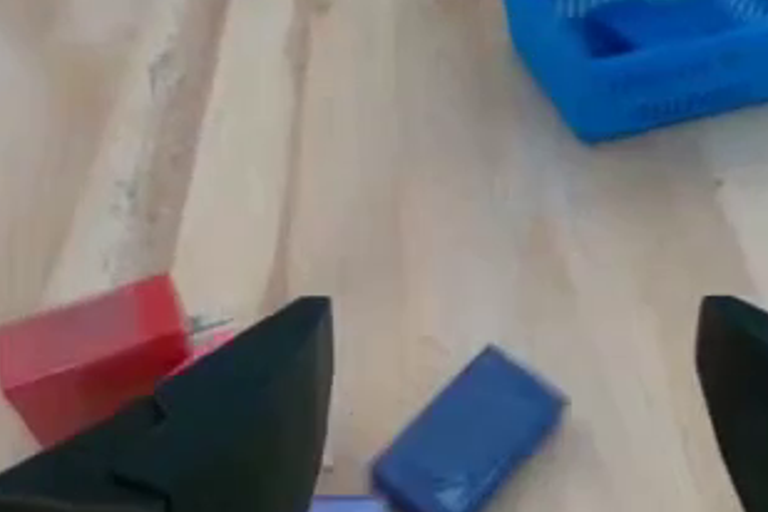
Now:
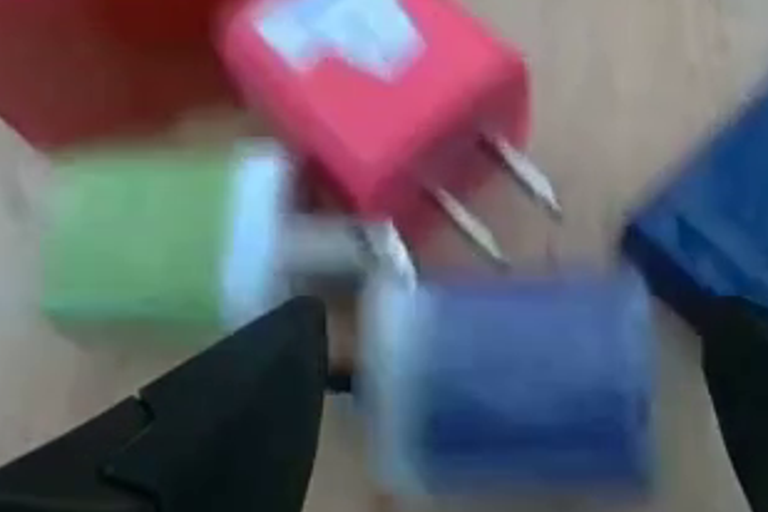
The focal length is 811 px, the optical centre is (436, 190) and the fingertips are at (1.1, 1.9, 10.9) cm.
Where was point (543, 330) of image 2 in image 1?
out of view
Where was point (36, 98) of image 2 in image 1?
[59, 428]
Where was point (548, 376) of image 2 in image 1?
out of view
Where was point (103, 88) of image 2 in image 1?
[95, 420]
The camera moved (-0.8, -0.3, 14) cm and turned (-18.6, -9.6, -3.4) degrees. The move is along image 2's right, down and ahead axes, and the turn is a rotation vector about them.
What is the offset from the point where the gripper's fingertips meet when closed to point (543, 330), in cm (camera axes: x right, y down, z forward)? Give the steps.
Same point in image 1: out of view, so can't triangulate
Estimated depth ≈ 10.0 cm
Right of the camera = (x - centre x) * depth / focal length = (543 - 436) * 10.0 / 811 = 1.3 cm
Down from the camera = (y - centre y) * depth / focal length = (330 - 190) * 10.0 / 811 = 1.7 cm
Offset = (right, down, depth) - fingertips = (1.3, 1.7, 10.0) - (1.1, 1.9, 10.9) = (0.2, -0.2, -0.9) cm
Is that point where the fingertips would close? yes
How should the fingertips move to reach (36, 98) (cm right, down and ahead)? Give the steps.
Same point in image 1: (59, 428)
Lens distortion: small
Without the rotation = (59, 428) rotated by (18.6, 9.6, 3.4) degrees = (220, 135)
Disparity in x = 220 - 36 = 184 px
Pixels from centre = 220 - 436 = -216 px
Depth = (focal length * move right - pixels from centre * move ahead) / disparity = (811 * (-0.8) - (-216) * 14) / 184 = (-648.8 - (-3024)) / 184 = 2375.2 / 184 = 12.9 cm
Right of the camera = (x - centre x) * depth / focal length = (36 - 436) * 12.9 / 811 = -6.4 cm
Down from the camera = (y - centre y) * depth / focal length = (98 - 190) * 12.9 / 811 = -1.5 cm
Offset = (right, down, depth) - fingertips = (-6.4, -1.5, 12.9) - (1.1, 1.9, 10.9) = (-7.5, -3.4, 2.0) cm
Is that point where the fingertips would close? no
